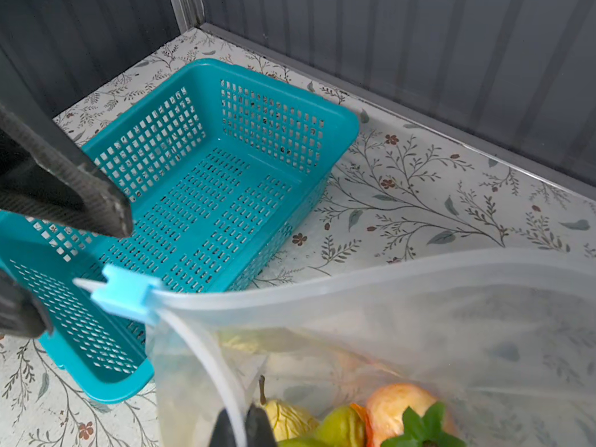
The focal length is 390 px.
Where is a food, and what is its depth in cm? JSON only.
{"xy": [414, 446], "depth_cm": 21.3}
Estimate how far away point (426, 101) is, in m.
0.555
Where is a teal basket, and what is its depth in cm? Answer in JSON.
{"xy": [221, 154], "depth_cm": 55.8}
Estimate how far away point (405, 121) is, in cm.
53.6
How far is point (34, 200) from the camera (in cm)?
13.1
